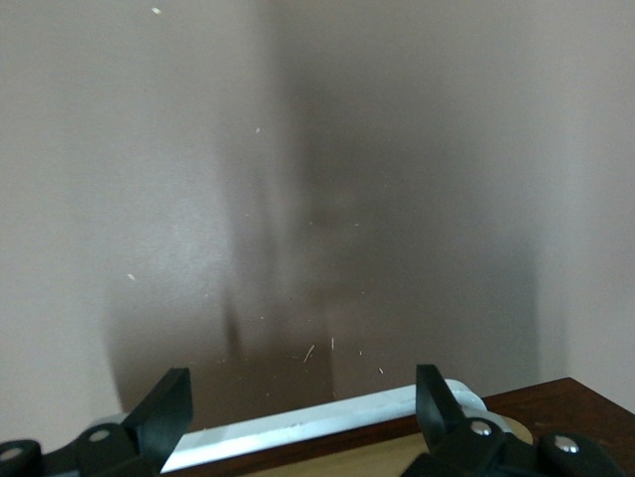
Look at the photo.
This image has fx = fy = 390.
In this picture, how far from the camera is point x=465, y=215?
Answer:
Close to 32.2 cm.
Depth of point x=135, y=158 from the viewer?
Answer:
It's roughly 27.7 cm from the lens.
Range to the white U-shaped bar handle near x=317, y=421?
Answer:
Roughly 16.6 cm.
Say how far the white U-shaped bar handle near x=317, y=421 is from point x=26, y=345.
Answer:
They're about 24.8 cm apart.
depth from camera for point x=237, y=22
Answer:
Close to 27.5 cm.
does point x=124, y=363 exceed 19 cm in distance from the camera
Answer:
yep
